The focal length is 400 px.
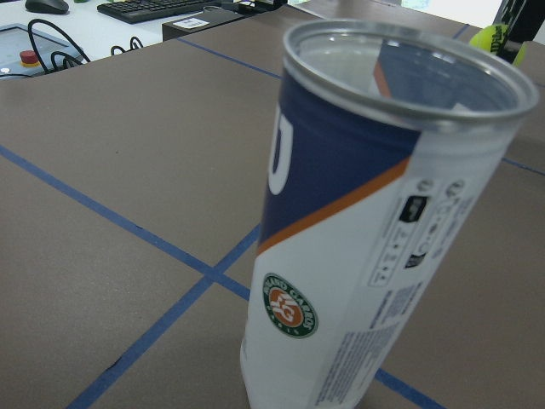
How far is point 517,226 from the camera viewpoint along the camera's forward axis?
420 millimetres

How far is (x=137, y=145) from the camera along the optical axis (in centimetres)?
44.3

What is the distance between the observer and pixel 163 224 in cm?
35.2

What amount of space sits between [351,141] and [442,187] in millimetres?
29

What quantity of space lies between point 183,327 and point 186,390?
0.04m

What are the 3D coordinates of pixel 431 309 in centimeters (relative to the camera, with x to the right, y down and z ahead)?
(12.7, 8.3, 31.7)

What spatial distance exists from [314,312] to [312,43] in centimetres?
9.9

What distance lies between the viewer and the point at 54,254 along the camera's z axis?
1.017 feet

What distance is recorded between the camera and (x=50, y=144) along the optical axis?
0.42m

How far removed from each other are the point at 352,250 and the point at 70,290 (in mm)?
238

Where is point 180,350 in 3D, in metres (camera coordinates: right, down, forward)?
(-0.061, 0.096, 0.262)

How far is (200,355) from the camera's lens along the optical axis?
262mm

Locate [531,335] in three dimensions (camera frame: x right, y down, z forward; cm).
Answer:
(20.5, 10.2, 31.1)

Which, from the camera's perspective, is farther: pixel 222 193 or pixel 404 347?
pixel 222 193

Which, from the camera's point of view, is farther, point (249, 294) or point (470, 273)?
point (470, 273)

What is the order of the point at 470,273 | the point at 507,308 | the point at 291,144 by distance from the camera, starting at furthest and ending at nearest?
the point at 470,273
the point at 507,308
the point at 291,144

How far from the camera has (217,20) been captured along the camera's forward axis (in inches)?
38.20

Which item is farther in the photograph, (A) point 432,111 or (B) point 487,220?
(B) point 487,220

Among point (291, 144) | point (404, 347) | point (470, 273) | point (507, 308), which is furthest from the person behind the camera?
point (470, 273)

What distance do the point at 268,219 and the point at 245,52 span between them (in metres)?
0.63

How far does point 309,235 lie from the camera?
0.446 ft

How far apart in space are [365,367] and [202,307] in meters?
0.15

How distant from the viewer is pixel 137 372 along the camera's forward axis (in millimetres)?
248
